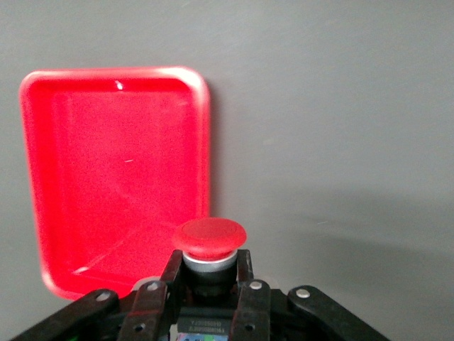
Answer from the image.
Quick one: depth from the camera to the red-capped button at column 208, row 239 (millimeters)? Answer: 139 mm.
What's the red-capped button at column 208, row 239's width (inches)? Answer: 1.5 in.
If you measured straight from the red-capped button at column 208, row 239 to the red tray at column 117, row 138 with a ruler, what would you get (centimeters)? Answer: 28.9 cm.
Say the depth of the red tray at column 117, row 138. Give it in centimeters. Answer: 37.6 cm.
